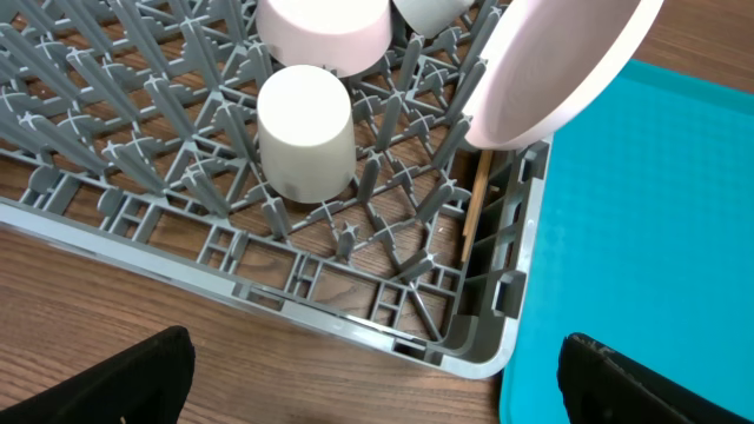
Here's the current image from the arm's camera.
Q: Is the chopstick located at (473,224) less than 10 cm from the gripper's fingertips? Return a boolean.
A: false
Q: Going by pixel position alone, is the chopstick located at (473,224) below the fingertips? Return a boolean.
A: false
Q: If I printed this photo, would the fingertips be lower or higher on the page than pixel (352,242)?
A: lower
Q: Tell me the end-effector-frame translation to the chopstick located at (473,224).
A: 8.0 cm to the right, then 7.8 cm down, then 21.5 cm forward
